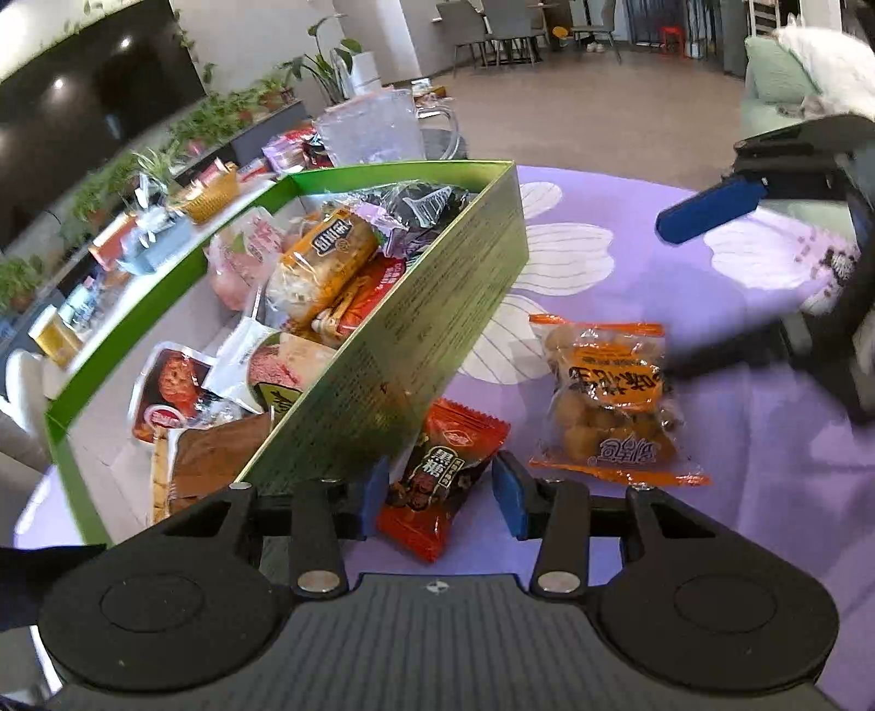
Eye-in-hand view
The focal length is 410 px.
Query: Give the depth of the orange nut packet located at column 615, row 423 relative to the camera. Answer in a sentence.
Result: The camera is separated from the orange nut packet located at column 615, row 423 by 14.4 centimeters.
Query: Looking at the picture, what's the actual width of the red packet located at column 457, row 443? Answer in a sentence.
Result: The red packet located at column 457, row 443 is roughly 2.7 centimeters across.
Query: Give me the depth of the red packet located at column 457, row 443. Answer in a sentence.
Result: The red packet located at column 457, row 443 is at a depth of 16.5 centimeters.
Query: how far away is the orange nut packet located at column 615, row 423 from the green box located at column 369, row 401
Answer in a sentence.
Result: The 3D distance between the green box located at column 369, row 401 and the orange nut packet located at column 615, row 423 comes to 9.4 centimeters.
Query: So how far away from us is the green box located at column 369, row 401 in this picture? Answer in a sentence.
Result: The distance between the lens and the green box located at column 369, row 401 is 15.2 centimeters.
